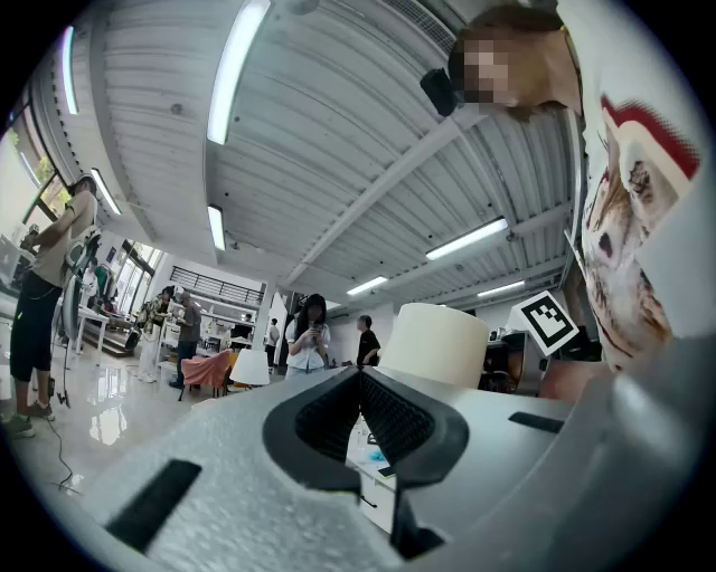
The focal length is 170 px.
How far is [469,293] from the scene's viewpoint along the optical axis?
172.25 inches

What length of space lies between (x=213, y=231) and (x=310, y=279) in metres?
2.774

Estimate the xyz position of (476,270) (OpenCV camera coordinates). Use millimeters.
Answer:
(2897, -327, 3584)

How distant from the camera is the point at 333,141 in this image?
4.629 feet

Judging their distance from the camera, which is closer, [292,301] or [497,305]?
[497,305]

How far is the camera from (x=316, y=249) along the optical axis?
9.808 feet

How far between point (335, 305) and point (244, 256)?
3512 millimetres

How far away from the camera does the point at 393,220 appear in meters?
2.441

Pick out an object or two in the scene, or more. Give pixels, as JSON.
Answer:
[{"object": "cup", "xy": [436, 343]}]

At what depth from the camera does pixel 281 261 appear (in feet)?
12.435

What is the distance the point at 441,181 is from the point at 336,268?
9.325 ft

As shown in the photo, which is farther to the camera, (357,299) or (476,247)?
(357,299)

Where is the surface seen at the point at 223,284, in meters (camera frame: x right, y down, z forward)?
(-6.899, 0.001, 7.349)

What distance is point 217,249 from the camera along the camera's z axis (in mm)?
3193

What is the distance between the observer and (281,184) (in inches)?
75.04

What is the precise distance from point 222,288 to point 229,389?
794.2 cm

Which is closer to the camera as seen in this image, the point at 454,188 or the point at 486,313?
the point at 454,188

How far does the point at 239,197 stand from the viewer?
203.8 centimetres
